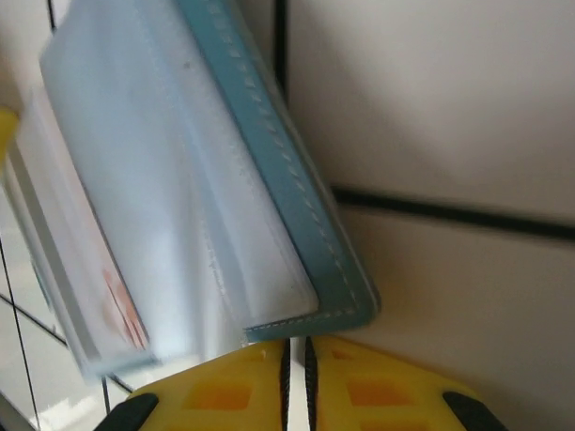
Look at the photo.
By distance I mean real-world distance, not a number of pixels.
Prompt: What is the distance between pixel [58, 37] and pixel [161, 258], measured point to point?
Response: 68 millimetres

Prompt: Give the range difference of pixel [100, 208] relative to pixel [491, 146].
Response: 51 millimetres

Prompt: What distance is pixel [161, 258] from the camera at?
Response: 103 millimetres

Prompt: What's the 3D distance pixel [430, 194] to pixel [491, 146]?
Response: 13 millimetres

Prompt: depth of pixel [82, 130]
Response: 107 millimetres

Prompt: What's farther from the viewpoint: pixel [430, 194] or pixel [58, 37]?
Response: Pixel [58, 37]

